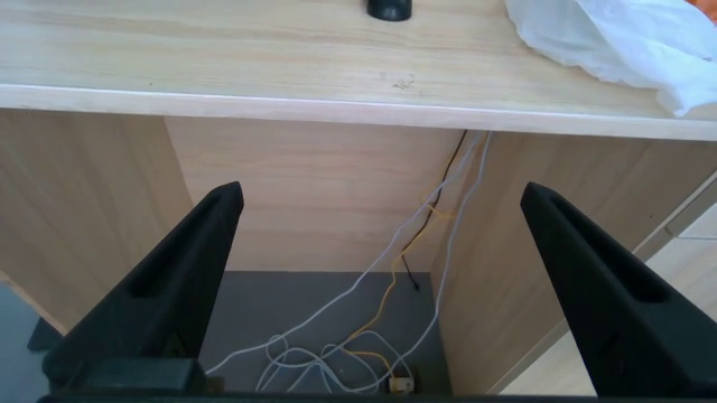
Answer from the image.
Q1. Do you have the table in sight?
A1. Yes.

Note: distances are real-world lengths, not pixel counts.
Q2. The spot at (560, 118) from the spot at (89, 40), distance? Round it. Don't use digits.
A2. Thirty-nine centimetres.

